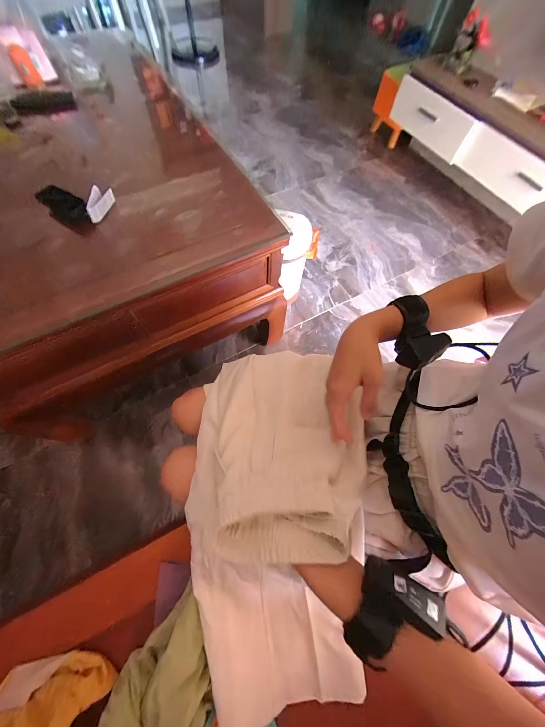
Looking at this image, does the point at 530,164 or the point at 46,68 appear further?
the point at 530,164

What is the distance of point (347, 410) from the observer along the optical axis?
0.964 feet

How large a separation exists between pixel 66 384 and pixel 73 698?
545 mm

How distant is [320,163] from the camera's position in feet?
5.05

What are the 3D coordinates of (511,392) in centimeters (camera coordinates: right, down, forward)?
(18.1, 2.2, 19.0)

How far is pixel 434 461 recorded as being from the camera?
0.29m

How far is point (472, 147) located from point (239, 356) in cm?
139.9

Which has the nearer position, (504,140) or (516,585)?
(516,585)

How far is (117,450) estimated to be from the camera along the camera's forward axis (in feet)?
2.78

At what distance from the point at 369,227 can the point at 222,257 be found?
1140 mm

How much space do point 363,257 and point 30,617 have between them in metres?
1.54

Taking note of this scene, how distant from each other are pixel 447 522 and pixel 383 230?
4.789 feet

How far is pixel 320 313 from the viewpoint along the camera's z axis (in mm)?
1126

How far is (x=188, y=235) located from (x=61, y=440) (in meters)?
0.74

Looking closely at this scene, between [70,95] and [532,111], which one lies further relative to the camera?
[532,111]

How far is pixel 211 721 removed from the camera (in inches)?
13.55

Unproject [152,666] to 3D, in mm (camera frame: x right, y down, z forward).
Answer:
(-174, 439, 362)

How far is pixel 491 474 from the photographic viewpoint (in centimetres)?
20.0

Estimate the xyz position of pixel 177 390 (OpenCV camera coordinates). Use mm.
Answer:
(-367, 106, 971)

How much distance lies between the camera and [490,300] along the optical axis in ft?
1.06

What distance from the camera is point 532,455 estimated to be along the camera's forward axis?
0.17m

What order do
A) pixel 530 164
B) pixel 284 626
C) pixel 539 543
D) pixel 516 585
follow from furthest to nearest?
pixel 530 164 → pixel 284 626 → pixel 516 585 → pixel 539 543

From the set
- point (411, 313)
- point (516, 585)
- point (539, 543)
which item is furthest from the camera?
point (411, 313)
